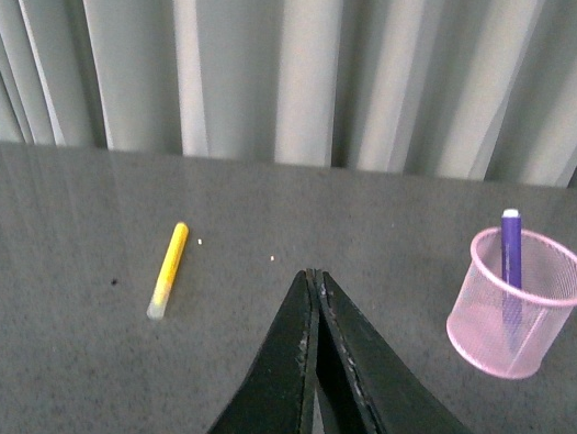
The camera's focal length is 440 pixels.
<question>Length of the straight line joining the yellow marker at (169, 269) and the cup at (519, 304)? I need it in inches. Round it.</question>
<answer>Roughly 12 in</answer>
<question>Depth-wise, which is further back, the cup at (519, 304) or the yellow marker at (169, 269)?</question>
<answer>The yellow marker</answer>
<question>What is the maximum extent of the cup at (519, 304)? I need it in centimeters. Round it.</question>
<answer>Roughly 13 cm</answer>
